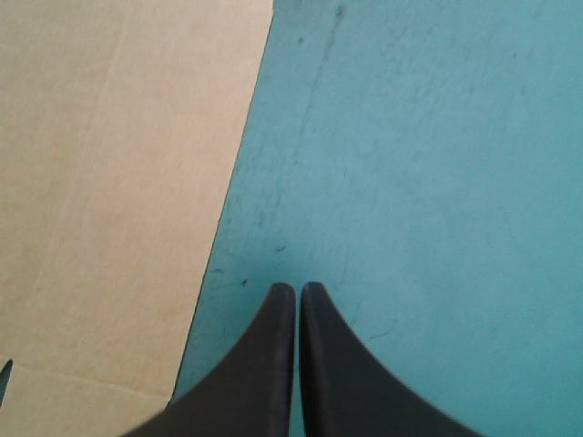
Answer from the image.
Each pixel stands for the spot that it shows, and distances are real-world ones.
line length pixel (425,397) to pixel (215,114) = 23.3 cm
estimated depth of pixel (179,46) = 32.3 cm
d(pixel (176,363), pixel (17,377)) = 9.6 cm
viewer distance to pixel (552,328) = 30.2 cm
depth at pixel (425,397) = 28.9 cm
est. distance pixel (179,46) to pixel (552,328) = 32.0 cm
